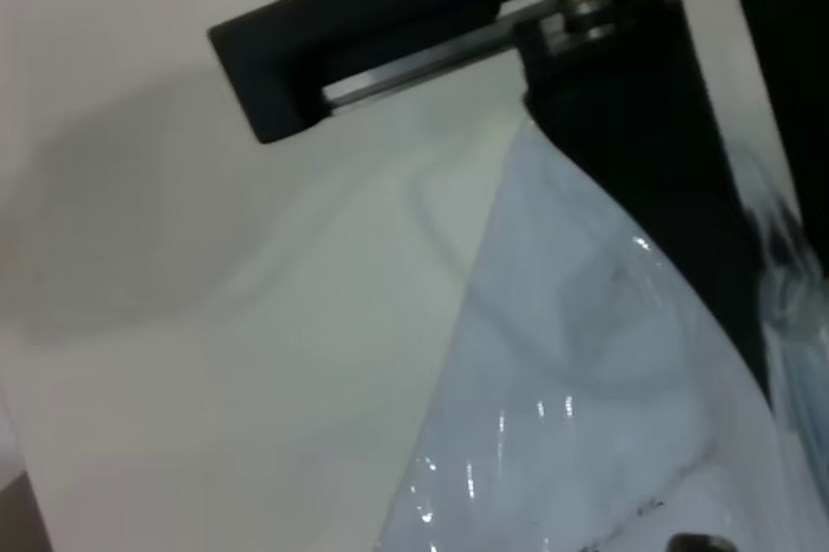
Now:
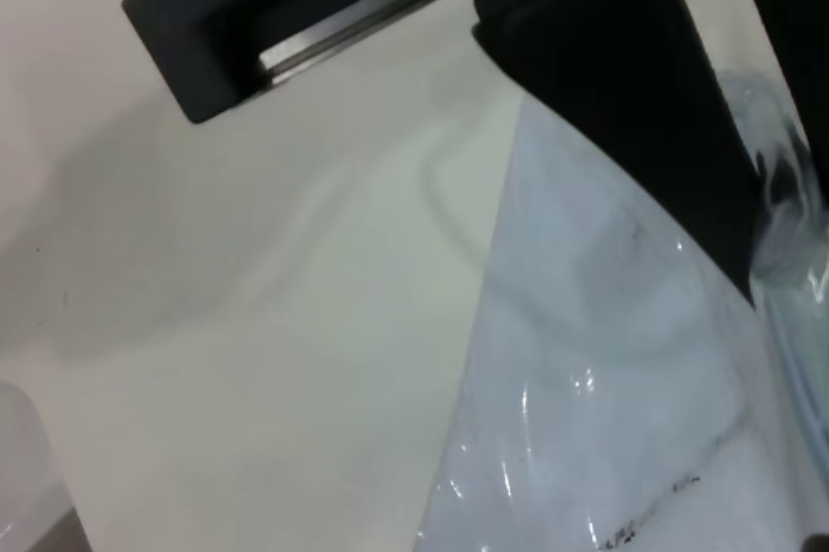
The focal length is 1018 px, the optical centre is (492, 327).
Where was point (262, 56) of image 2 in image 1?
[325, 89]
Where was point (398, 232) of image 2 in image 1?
[383, 249]
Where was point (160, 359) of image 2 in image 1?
[133, 350]
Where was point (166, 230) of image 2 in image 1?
[151, 224]
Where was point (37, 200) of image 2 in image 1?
[20, 180]
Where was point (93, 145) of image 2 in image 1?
[82, 131]
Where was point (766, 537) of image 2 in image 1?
out of view
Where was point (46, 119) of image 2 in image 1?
[36, 101]
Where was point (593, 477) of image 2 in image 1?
[553, 502]
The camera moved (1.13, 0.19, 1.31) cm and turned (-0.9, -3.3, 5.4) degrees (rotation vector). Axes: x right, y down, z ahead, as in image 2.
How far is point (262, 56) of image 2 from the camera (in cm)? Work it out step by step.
Match in image 1: (325, 89)
Lens distortion: small
Without the rotation = (325, 89) rotated by (0.9, 3.3, -5.4) degrees = (362, 88)
Disparity in x = 362 - 262 = 100 px
Pixels from centre = 362 - 492 = -130 px
Depth = (focal length * move right - pixels from centre * move ahead) / disparity = (1018 * 1.13 - (-130) * 1.31) / 100 = (1150.34 - (-170.3)) / 100 = 1320.64 / 100 = 13.2 cm
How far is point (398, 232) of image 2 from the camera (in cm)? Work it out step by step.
Match in image 1: (383, 249)
Lens distortion: small
Without the rotation = (383, 249) rotated by (0.9, 3.3, -5.4) degrees = (434, 241)
Disparity in x = 434 - 398 = 36 px
Pixels from centre = 434 - 492 = -58 px
Depth = (focal length * move right - pixels from centre * move ahead) / disparity = (1018 * 1.13 - (-58) * 1.31) / 36 = (1150.34 - (-75.98)) / 36 = 1226.32 / 36 = 34.1 cm
